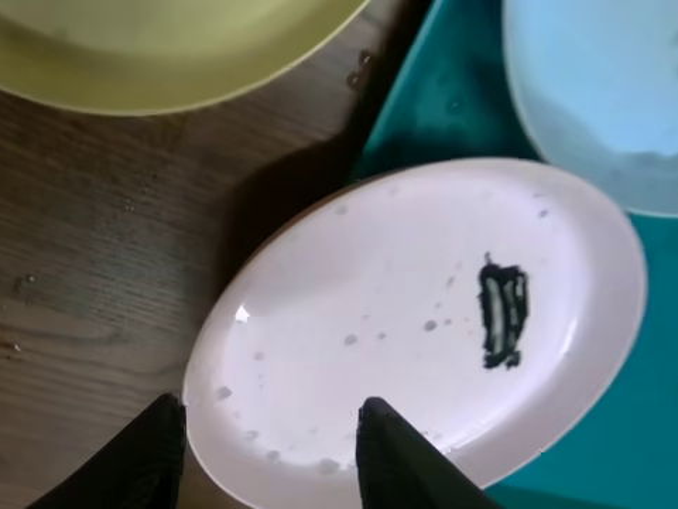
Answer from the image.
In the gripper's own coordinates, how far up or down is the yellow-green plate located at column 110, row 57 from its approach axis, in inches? 2.5 in up.
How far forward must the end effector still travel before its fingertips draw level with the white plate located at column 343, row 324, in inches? 3.3 in.
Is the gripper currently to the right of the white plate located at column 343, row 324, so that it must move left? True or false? False.
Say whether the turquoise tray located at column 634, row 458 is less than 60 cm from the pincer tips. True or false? True.
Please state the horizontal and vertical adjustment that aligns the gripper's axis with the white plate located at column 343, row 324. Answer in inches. 1.2 in right and 1.4 in down.
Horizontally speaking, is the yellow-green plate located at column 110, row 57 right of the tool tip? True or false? False.
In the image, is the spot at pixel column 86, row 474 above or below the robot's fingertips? Below.
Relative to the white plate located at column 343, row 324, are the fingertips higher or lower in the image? Lower.
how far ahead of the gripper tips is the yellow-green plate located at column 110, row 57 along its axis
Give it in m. 0.092 m.
